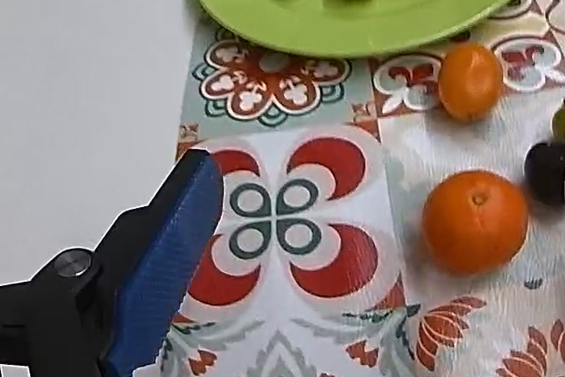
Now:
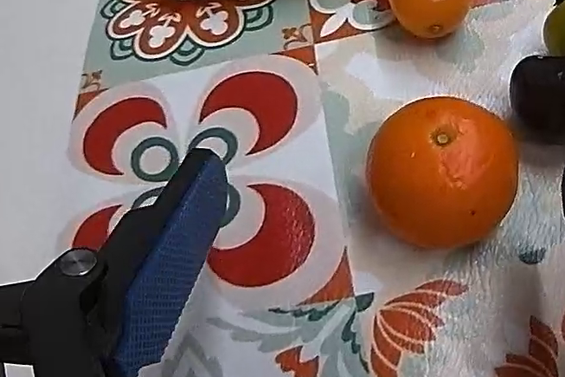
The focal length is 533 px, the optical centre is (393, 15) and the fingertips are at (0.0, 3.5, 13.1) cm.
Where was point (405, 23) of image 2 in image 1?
[449, 108]
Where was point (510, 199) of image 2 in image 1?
[520, 242]
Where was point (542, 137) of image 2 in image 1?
[546, 203]
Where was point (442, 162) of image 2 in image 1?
[476, 213]
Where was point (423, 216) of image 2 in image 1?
[459, 250]
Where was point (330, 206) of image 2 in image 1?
[389, 241]
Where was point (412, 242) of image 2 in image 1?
[449, 269]
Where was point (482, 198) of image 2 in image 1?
[502, 240]
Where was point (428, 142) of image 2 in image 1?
[468, 201]
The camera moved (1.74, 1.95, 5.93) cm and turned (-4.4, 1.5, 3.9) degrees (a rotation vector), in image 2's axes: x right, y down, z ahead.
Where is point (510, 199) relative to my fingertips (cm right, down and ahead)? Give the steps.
Match in image 1: (520, 242)
Lens distortion: too large to triangulate
Depth by eye: about 12.8 cm
Right of the camera: about 3.0 cm
Down from the camera: about 4.7 cm
Offset = (right, down, depth) - fingertips = (3.0, 4.7, 12.8) - (0.0, 3.5, 13.1) = (3.0, 1.2, -0.3) cm
If I closed now, would that point be between the fingertips? maybe
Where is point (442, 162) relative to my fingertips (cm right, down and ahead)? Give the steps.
Match in image 1: (476, 213)
Lens distortion: too large to triangulate
Depth by eye: about 12.1 cm
Right of the camera = (x - centre x) * depth / focal length = (442 - 393) * 12.1 / 533 = 1.1 cm
Down from the camera = (y - centre y) * depth / focal length = (162 - 15) * 12.1 / 533 = 3.3 cm
Offset = (right, down, depth) - fingertips = (1.1, 3.3, 12.1) - (0.0, 3.5, 13.1) = (1.1, -0.2, -1.0) cm
If I closed now, would that point be between the fingertips? yes
